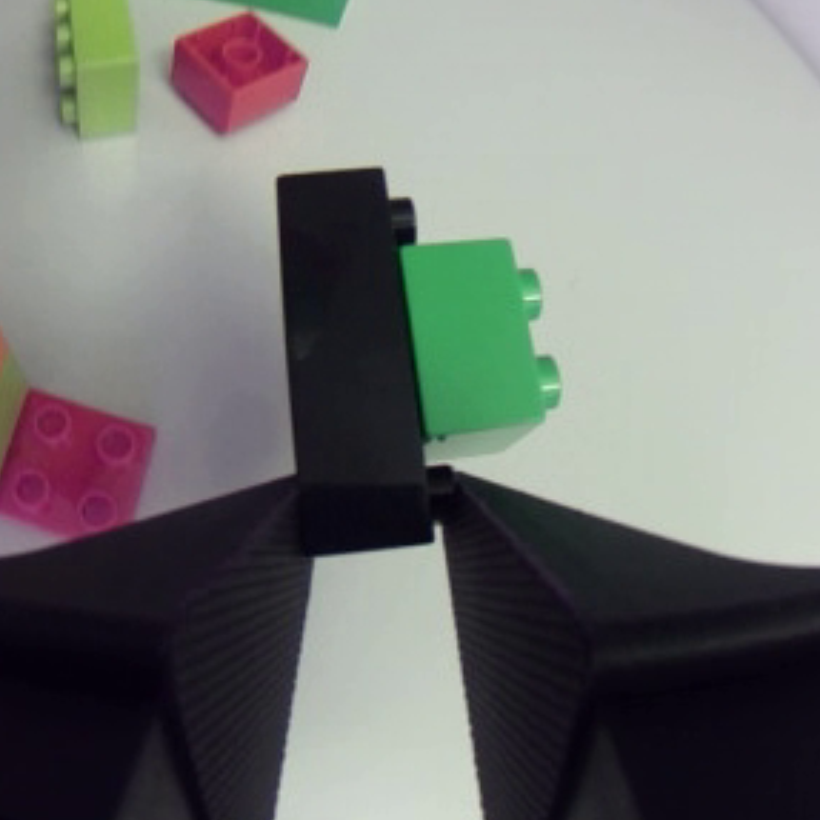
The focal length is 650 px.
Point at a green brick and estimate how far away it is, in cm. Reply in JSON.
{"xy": [478, 350], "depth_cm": 11.6}
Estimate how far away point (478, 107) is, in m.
0.25
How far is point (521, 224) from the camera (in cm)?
22.7
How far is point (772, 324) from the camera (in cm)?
25.5
